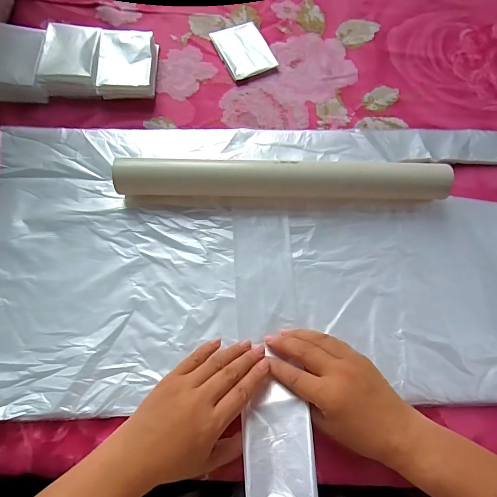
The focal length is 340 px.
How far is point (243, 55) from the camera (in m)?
0.45
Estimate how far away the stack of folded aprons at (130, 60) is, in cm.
43.1
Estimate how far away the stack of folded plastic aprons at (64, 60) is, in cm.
42.4
